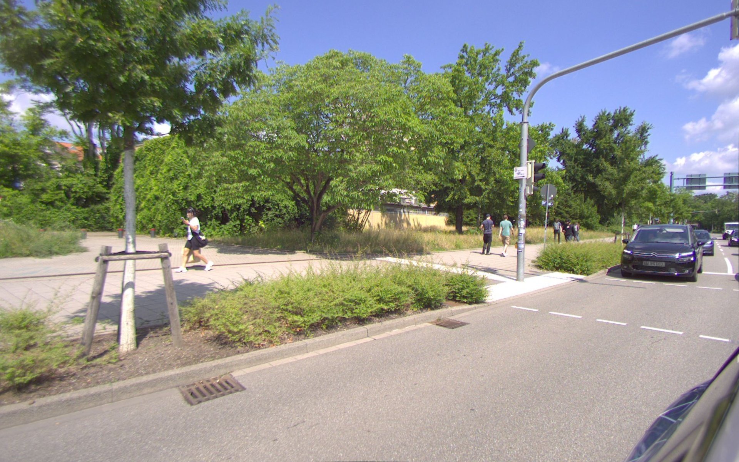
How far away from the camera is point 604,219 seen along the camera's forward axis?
58.2 meters

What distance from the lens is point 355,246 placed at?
53.2 feet

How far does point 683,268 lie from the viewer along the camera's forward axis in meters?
10.6

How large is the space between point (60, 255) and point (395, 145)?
10960 millimetres

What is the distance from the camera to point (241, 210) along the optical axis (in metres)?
22.3

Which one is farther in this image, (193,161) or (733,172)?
(733,172)

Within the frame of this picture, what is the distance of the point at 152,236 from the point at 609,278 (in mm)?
21317

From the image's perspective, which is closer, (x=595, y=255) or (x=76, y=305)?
(x=76, y=305)

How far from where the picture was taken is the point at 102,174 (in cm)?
3009

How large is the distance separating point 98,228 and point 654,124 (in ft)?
230

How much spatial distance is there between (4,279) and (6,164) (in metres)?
32.1

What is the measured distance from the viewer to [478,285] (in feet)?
24.6

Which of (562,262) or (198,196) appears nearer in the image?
(562,262)

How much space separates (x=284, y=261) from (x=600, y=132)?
5782 cm

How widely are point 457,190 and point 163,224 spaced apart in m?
18.2

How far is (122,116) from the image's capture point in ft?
11.7

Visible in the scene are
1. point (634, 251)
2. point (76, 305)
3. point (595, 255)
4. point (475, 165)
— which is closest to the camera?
point (76, 305)

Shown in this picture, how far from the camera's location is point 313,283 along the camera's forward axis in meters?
6.41

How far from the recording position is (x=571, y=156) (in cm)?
5734

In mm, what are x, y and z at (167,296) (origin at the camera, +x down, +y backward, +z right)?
(1224, -6966, -3589)

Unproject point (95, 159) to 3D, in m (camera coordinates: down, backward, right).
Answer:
(-5.16, -30.58, -21.53)

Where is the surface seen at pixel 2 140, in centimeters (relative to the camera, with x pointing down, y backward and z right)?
(-644, -2968, -2812)

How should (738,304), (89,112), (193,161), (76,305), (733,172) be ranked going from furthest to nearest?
(733,172) → (193,161) → (738,304) → (76,305) → (89,112)
